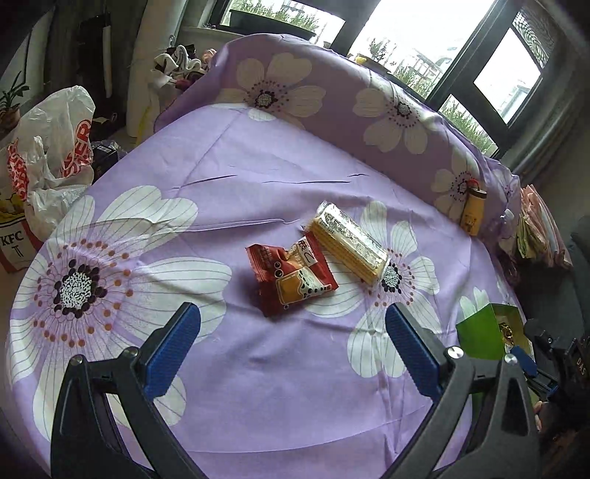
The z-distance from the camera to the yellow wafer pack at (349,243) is 25.0 centimeters.
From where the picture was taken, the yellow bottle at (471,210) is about 52.0 centimeters away.
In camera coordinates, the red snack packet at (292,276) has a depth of 18.9 centimeters.
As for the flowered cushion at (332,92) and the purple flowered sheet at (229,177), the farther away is the flowered cushion.
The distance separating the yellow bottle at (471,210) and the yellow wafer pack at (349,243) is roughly 54.6 centimeters.
